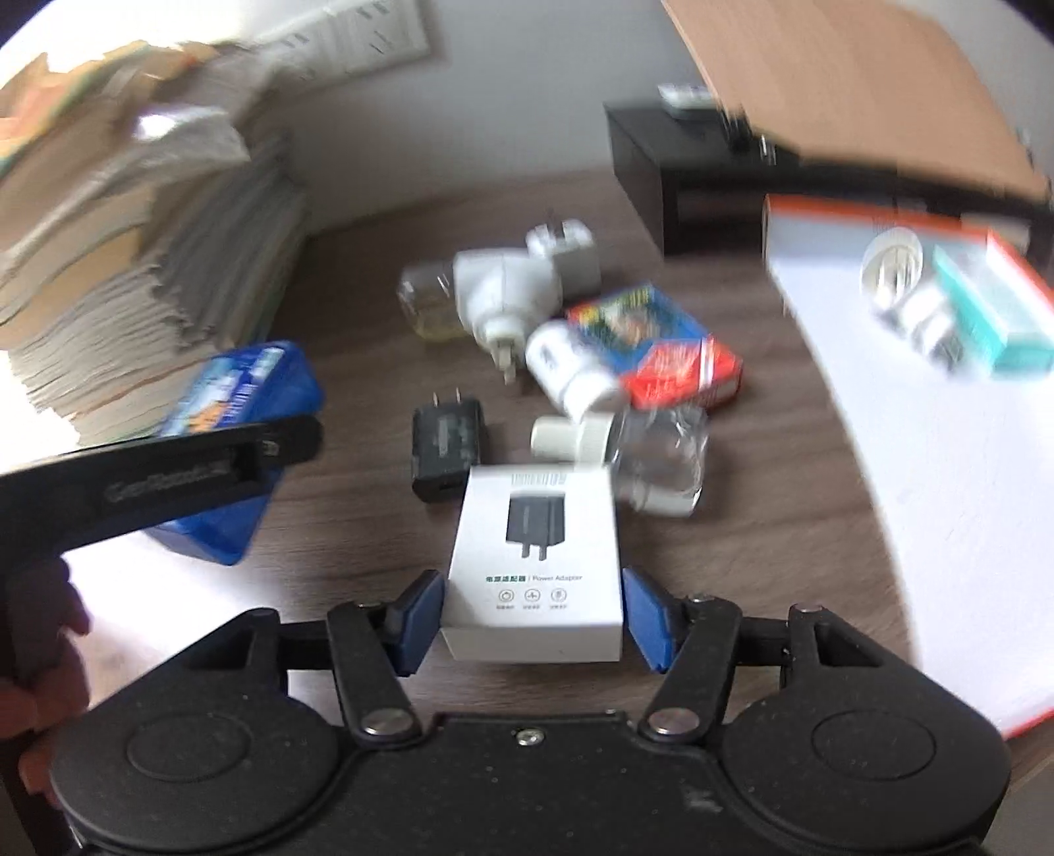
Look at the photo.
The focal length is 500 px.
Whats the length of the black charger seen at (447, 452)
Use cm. 4.9 centimetres
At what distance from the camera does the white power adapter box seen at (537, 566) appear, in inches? 5.3 inches
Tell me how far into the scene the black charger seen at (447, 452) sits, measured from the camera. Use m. 0.221 metres
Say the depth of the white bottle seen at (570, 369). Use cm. 22.7 centimetres
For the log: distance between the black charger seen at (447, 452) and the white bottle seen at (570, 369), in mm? 68 millimetres
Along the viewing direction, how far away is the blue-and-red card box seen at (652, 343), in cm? 24.5 centimetres
